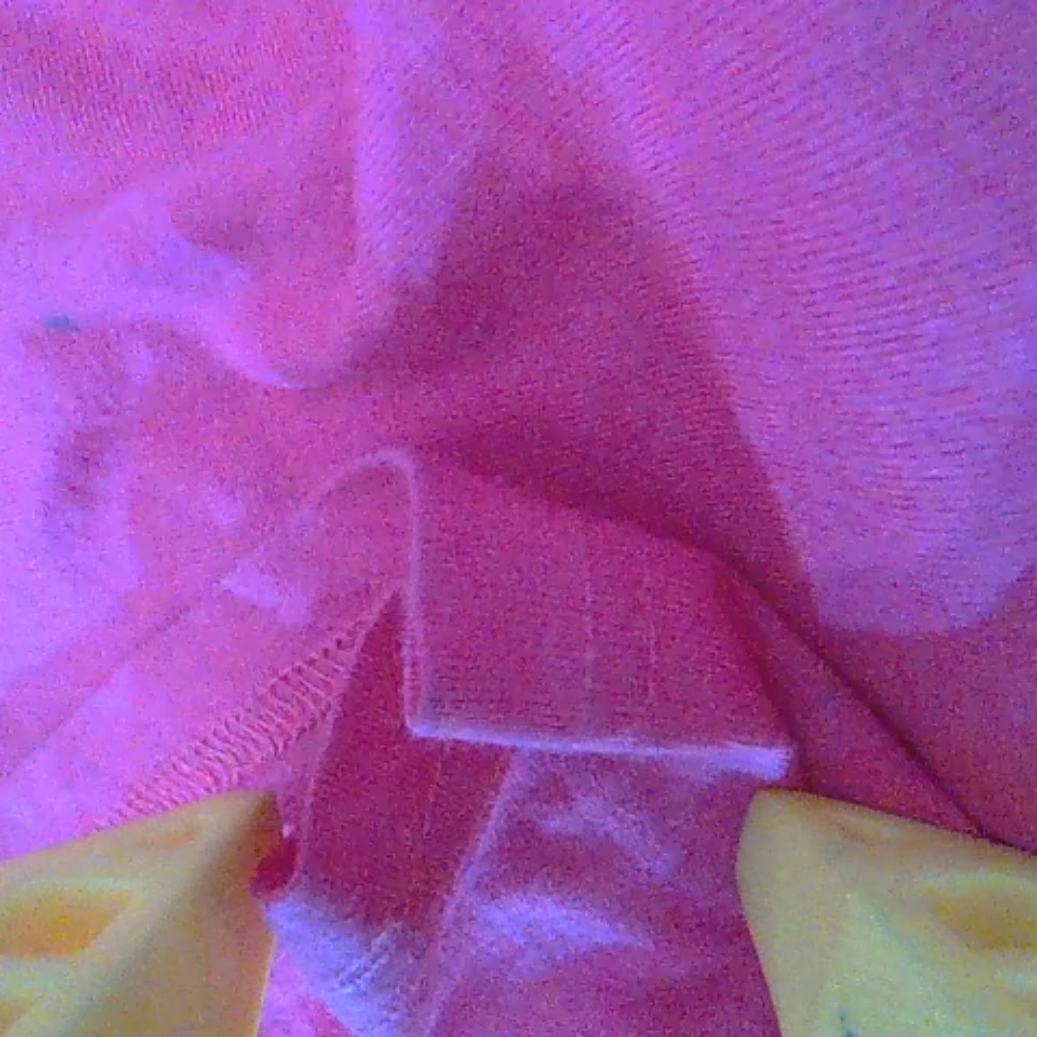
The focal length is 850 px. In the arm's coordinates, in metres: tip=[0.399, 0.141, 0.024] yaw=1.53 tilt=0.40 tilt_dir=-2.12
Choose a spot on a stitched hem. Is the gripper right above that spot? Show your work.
Stitched hem: at (551, 649)
Going straight down, the gripper lands at: (520, 829)
Offset right in the image ≈ 0.006 m
Offset up in the image ≈ 0.025 m
Image right, in the arm's axes = (cos(yaw), sin(yaw)) = (cos(1.53), sin(1.53)) = (0.041, 0.999)
Image up, in the arm's axes = (-sin(yaw), cos(yaw)) = (-0.999, 0.041)
Move = offset right * image right + offset up * image up = 0.006 * (0.041, 0.999) + 0.025 * (-0.999, 0.041) = (-0.025, 0.007) m
Goal = tip + move = (0.399, 0.141) + (-0.025, 0.007) = (0.374, 0.148) m
Length of the move = sqrt((-0.025)^2 + 0.007^2) = 0.026 m
Lined up (within 0.02 m)? 0.026 >= 0.02, so no
